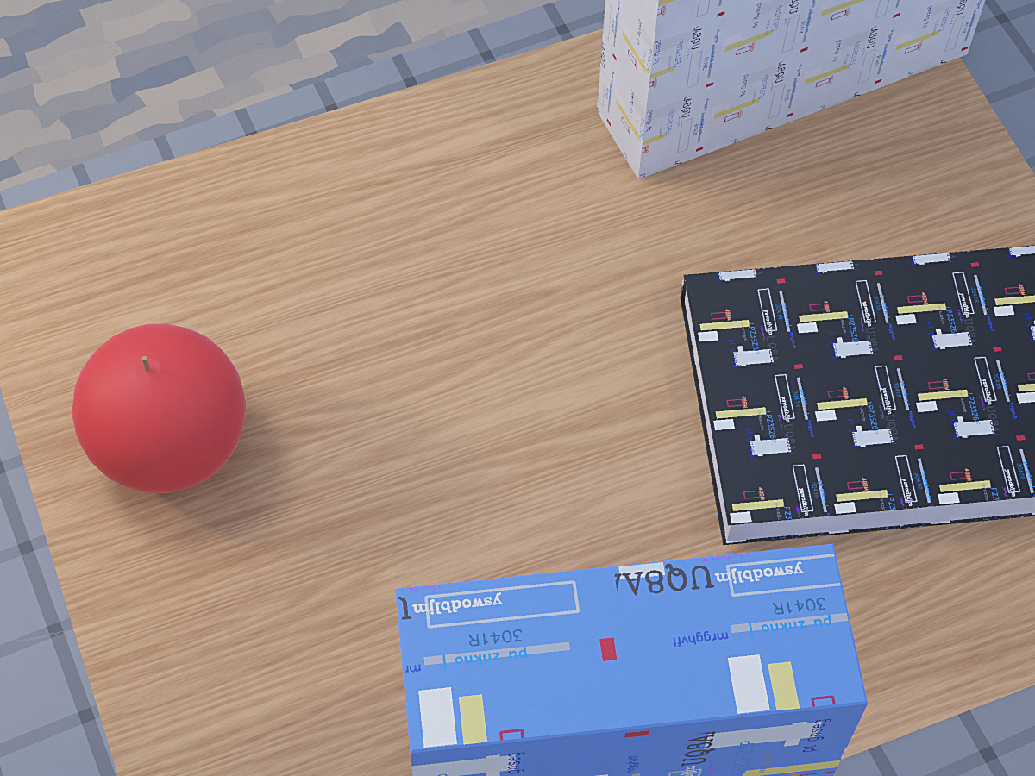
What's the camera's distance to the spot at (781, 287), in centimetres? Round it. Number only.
101
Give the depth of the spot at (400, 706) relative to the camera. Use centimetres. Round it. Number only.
92
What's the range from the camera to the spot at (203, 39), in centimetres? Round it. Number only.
201
